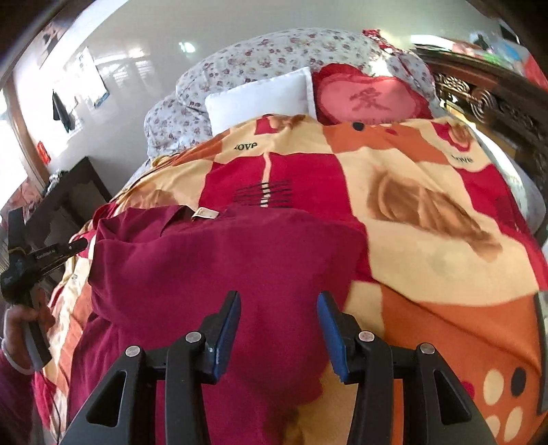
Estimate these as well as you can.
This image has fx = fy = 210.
Where in the image do you see a red heart cushion, and how far from the camera (in cm)? (Use "not visible" if it's out of view.)
(372, 98), 51.5 cm
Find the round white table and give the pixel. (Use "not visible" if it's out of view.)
not visible
